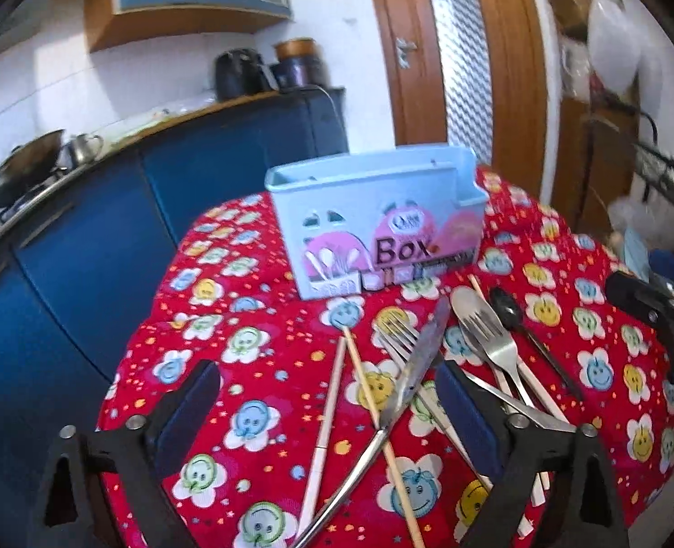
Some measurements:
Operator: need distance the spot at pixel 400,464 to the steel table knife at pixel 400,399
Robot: 4.1cm
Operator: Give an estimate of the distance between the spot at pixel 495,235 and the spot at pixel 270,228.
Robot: 30.4cm
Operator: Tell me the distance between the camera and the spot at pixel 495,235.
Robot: 31.4cm
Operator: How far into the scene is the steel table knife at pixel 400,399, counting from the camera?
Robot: 15.6cm
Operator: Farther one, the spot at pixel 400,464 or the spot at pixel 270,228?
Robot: the spot at pixel 270,228
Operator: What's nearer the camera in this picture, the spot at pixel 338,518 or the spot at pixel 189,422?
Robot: the spot at pixel 189,422
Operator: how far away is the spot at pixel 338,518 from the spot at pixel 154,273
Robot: 71.2cm
